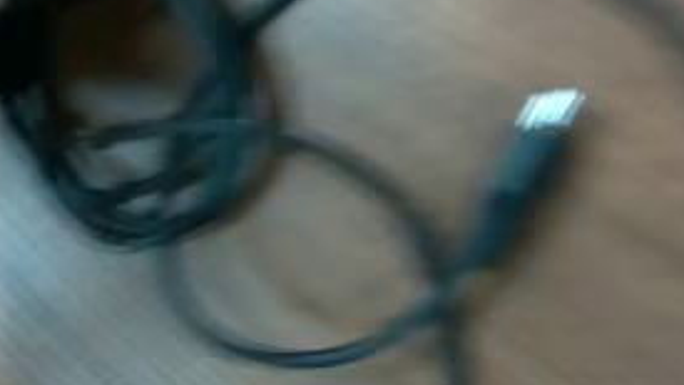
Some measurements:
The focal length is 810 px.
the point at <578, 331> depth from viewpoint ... 23.3 cm
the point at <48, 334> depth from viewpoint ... 30.2 cm
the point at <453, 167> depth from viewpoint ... 24.1 cm
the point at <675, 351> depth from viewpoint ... 22.5 cm
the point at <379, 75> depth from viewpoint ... 24.7 cm
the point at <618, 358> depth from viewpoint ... 23.0 cm
